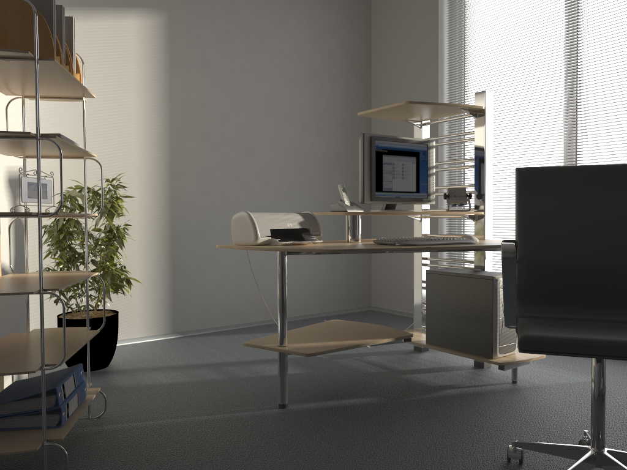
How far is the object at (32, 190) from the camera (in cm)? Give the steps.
Edge pixels: (19, 168), (59, 209)
Physical size ≈ 21.3 cm
Apparent size = √((59 - 19)² + (209 - 168)²) = 57 px
Focal length ≈ 540 px
Depth = focal length · physical size / apparent size = 540 · 21.3 / 57 = 201.8 cm
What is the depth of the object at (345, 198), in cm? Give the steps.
Edge pixels: (330, 210), (363, 210)
Physical size ≈ 17.5 cm
Apparent size = 363 - 330 = 33 px
Depth = focal length · physical size / apparent size = 540 · 17.5 / 33 = 286.4 cm
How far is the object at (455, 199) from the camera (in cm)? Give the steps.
Edge pixels: (443, 196), (472, 196)
Physical size ≈ 16.3 cm
Apparent size = 472 - 443 = 29 px
Depth = focal length · physical size / apparent size = 540 · 16.3 / 29 = 303.5 cm
